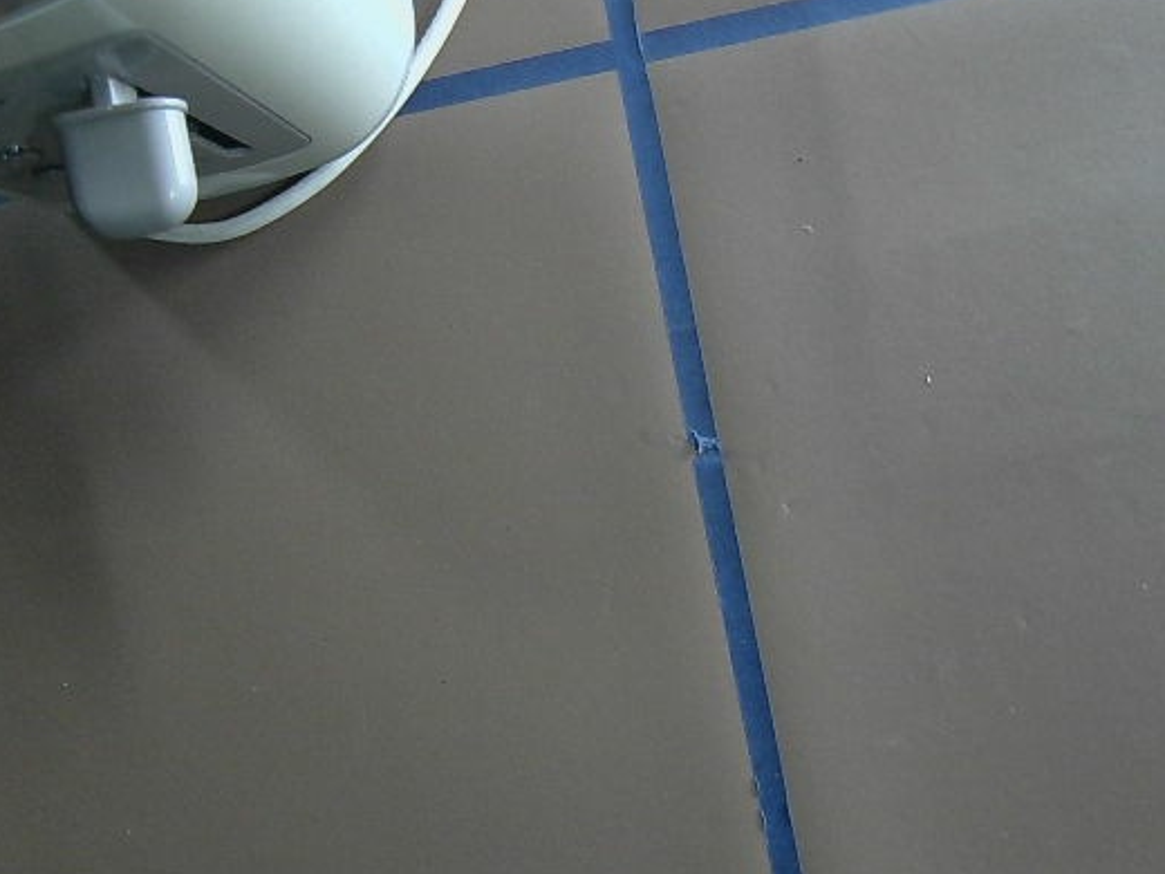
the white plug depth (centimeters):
21.5
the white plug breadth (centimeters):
2.5
